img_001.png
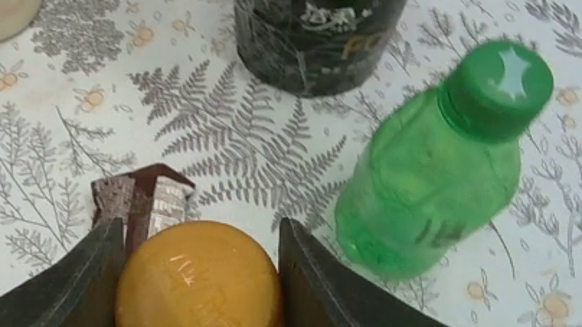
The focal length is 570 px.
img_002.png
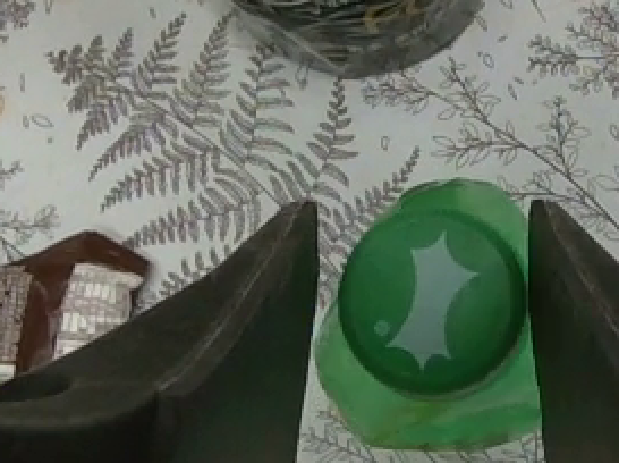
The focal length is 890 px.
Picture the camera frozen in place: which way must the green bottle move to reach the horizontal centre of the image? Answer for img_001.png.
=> left
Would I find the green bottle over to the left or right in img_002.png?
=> right
